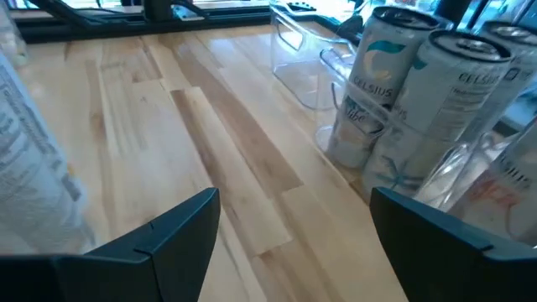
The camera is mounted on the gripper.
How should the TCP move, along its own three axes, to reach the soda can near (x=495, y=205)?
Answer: 14.8 cm to the right, then 4.9 cm down, then 7.2 cm forward
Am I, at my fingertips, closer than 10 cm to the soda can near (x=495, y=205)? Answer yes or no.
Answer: no
